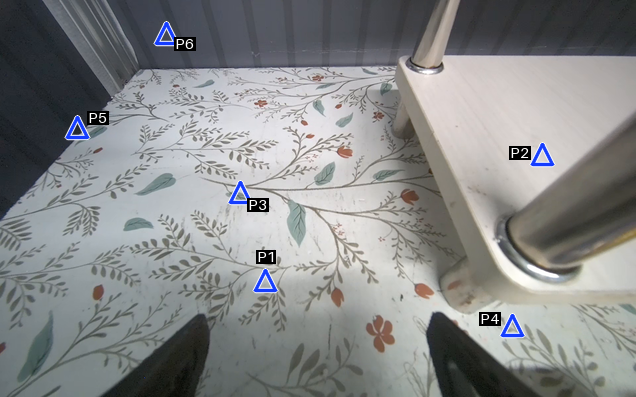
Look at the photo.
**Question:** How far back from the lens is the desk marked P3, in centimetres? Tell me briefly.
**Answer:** The depth is 19.4cm.

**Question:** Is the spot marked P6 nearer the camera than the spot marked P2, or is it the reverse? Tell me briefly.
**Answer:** It looks like the spot marked P2 is nearer.

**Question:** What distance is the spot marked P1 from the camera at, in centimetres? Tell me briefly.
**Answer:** The depth is 15.0cm.

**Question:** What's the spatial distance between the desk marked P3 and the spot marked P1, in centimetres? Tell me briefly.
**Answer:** They're about 7.8cm apart.

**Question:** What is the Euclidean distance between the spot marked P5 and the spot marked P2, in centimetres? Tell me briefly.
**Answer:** It comes to 48.7cm.

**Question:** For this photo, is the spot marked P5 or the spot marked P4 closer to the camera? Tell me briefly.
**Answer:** Closer: the spot marked P4

